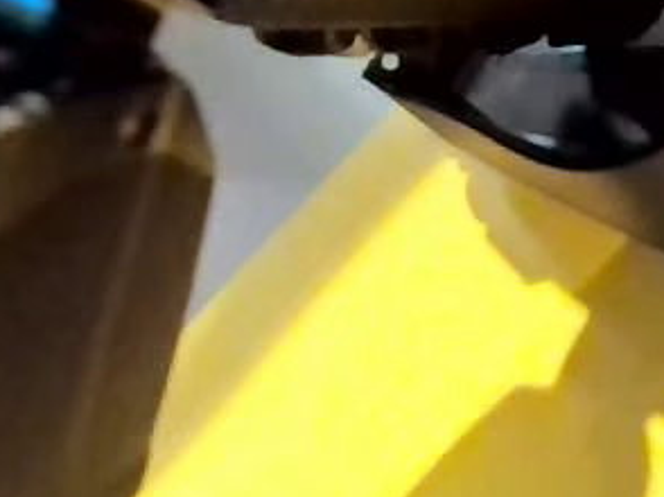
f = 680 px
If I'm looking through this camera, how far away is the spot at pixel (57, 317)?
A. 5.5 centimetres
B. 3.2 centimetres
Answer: A. 5.5 centimetres
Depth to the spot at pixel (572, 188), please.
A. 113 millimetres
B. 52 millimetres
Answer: A. 113 millimetres
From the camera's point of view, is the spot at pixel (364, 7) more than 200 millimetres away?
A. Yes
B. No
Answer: B. No
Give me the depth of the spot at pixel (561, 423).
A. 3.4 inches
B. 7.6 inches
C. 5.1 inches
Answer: C. 5.1 inches
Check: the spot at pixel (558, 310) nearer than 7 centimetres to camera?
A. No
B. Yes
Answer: A. No
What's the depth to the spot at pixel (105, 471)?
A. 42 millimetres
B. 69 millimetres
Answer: B. 69 millimetres
